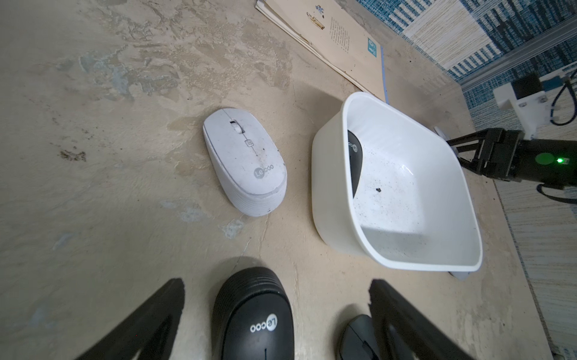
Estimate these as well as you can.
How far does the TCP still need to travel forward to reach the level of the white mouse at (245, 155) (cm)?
9.3 centimetres
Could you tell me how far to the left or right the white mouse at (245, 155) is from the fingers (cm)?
2.9 centimetres to the left
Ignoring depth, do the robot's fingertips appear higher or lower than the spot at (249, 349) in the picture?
higher
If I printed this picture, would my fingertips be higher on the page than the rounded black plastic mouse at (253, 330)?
yes
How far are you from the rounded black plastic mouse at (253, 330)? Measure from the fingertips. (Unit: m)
0.059 metres
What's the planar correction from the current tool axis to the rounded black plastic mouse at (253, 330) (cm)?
1.7 centimetres to the left, 5.6 centimetres down
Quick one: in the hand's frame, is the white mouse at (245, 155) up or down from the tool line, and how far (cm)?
2.6 centimetres up
